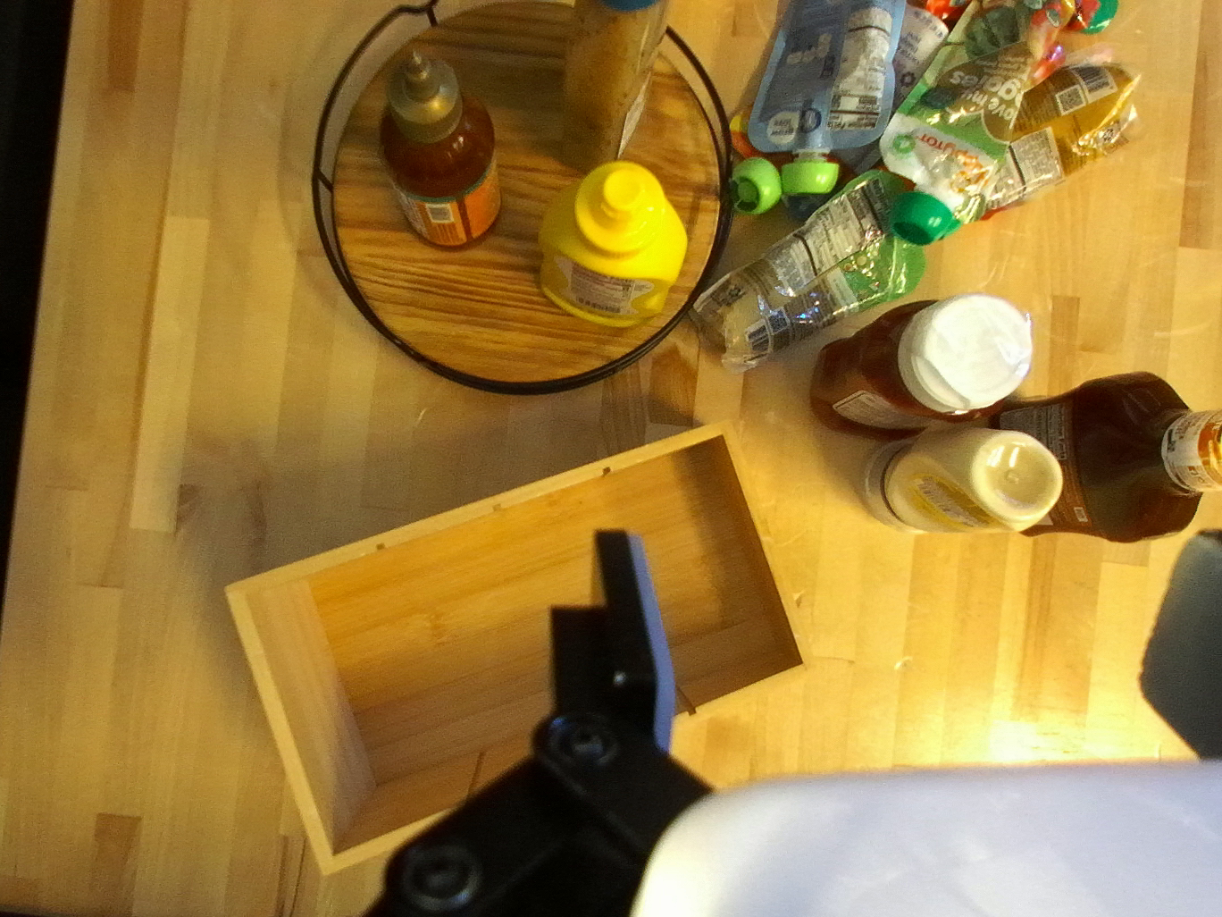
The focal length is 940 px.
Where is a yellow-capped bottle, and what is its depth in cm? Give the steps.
Pixel: (613, 236)
Edges: (543, 219), (681, 265)
Size in the image = √((681 − 543)² + (265 − 219)²) = 145 px
Real size ≈ 6.9 cm
Depth = focal length × real size / size in the image = 940 × 6.9 / 145 = 44.7 cm
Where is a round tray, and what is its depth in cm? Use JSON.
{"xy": [452, 303], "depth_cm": 55.2}
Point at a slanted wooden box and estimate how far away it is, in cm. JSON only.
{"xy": [398, 625], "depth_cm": 56.2}
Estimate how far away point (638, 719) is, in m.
0.110
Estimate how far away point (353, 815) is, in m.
0.490
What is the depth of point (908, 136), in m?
0.522
